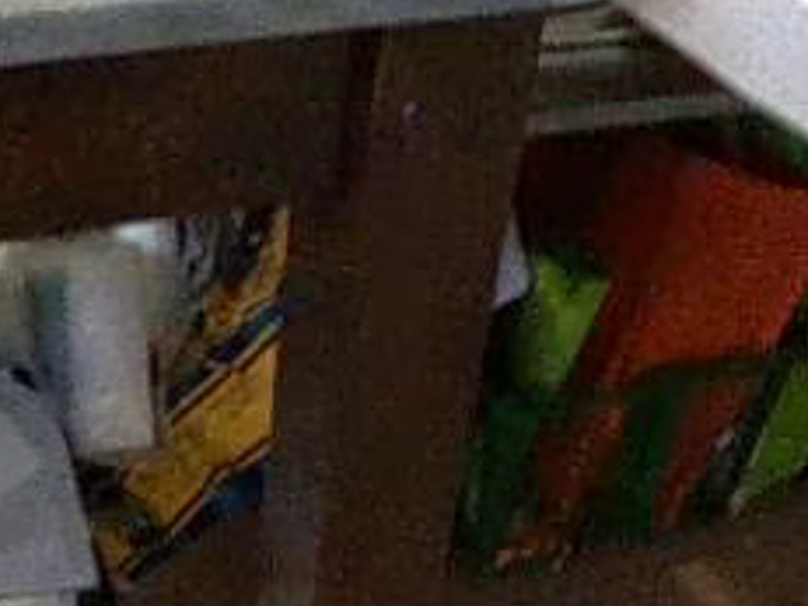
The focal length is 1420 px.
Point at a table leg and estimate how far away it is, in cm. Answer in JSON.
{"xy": [386, 292], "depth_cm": 50.2}
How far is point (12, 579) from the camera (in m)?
0.805
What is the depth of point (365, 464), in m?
0.553
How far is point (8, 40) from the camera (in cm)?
37.2
